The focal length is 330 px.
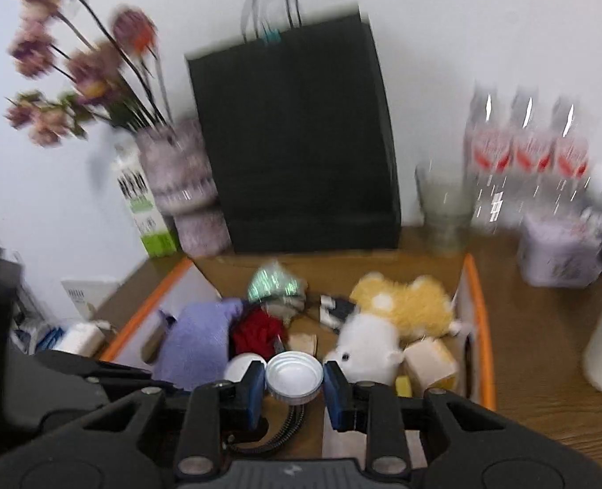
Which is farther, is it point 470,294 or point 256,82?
point 256,82

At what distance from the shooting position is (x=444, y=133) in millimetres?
426

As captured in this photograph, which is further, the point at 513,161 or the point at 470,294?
the point at 513,161

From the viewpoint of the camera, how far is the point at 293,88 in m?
0.367

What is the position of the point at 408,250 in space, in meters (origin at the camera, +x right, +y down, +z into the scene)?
(0.151, 0.005, 0.446)

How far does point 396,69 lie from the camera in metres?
0.400

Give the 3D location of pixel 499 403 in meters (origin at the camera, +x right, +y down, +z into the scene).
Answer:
(0.169, 0.127, 0.215)

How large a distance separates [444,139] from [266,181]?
263mm

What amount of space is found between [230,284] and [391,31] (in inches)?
16.00

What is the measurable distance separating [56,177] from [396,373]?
0.980m

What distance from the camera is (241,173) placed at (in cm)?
44.6

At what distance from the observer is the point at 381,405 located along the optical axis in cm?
7.8

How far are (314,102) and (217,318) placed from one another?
0.267 m

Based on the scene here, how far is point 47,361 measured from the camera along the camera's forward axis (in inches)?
5.87

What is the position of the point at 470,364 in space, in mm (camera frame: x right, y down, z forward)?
(128, 86, 210)

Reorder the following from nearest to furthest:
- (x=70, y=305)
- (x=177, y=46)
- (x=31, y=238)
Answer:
(x=177, y=46) < (x=31, y=238) < (x=70, y=305)

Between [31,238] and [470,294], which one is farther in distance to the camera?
[31,238]

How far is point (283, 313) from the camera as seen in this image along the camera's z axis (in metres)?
0.326

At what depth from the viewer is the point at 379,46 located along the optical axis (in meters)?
0.391

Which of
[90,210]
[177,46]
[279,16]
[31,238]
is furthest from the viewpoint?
[31,238]

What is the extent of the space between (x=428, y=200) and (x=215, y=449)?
400mm

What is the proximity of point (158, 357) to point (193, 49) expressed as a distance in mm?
476

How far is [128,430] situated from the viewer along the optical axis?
58mm
